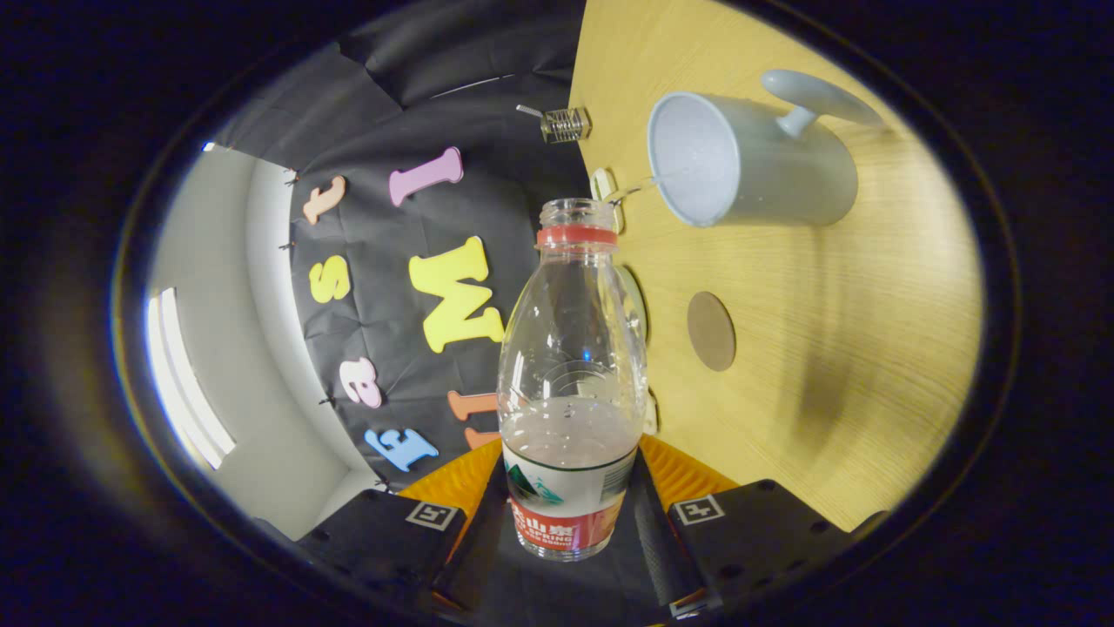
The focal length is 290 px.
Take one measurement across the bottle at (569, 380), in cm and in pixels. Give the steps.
Actual size ≈ 5.4 cm
Edges: (498, 380), (646, 380)
Apparent size = 646 − 498 = 148 px
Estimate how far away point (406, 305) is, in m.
0.873
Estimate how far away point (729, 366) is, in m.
0.310
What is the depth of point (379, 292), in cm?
87.3
